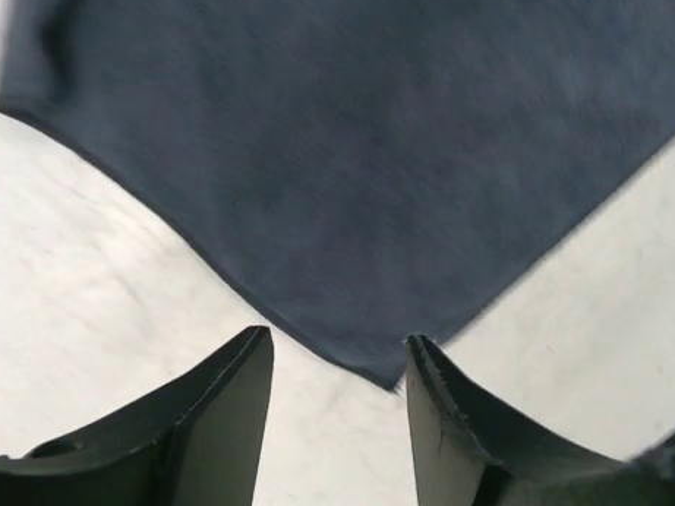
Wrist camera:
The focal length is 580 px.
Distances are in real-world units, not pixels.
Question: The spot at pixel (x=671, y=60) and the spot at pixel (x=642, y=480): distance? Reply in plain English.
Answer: A string stretched from the spot at pixel (x=671, y=60) to the spot at pixel (x=642, y=480) would measure 10.4 in.

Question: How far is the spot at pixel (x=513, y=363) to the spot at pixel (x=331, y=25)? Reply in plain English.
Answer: The distance of the spot at pixel (x=513, y=363) from the spot at pixel (x=331, y=25) is about 7.3 in.

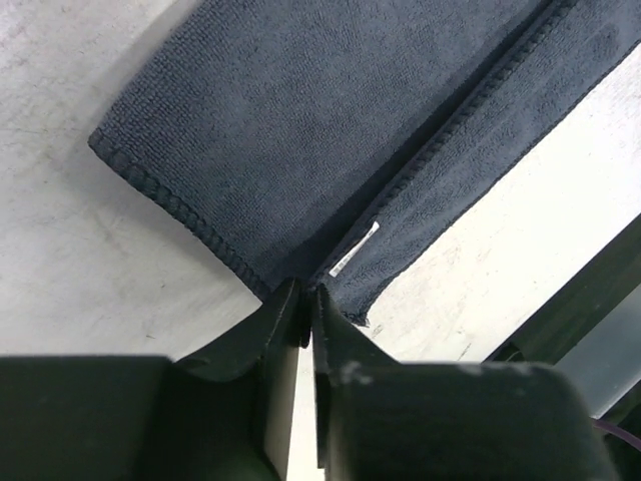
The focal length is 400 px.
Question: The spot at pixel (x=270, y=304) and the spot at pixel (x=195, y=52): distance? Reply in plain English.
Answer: A string stretched from the spot at pixel (x=270, y=304) to the spot at pixel (x=195, y=52) would measure 2.8 in.

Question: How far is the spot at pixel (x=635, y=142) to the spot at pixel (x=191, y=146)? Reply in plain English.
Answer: The distance of the spot at pixel (x=635, y=142) from the spot at pixel (x=191, y=146) is about 11.1 in.

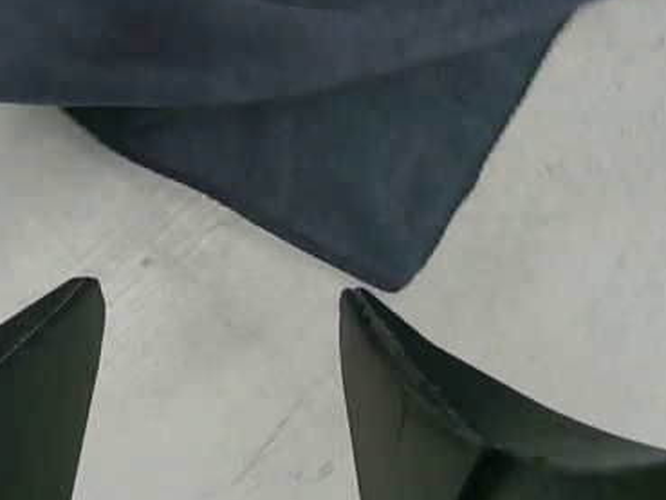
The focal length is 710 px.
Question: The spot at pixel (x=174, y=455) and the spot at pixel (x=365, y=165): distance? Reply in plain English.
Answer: A string stretched from the spot at pixel (x=174, y=455) to the spot at pixel (x=365, y=165) would measure 5.7 in.

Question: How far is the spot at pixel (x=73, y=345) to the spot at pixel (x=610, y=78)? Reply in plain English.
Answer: The distance of the spot at pixel (x=73, y=345) from the spot at pixel (x=610, y=78) is about 10.3 in.

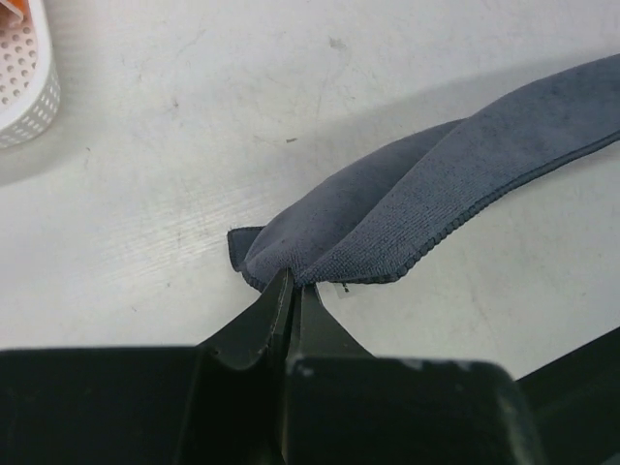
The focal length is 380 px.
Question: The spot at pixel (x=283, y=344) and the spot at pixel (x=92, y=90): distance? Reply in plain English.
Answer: A string stretched from the spot at pixel (x=283, y=344) to the spot at pixel (x=92, y=90) would measure 15.6 in.

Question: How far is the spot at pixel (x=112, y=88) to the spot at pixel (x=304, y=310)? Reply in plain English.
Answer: The distance of the spot at pixel (x=112, y=88) from the spot at pixel (x=304, y=310) is about 14.9 in.

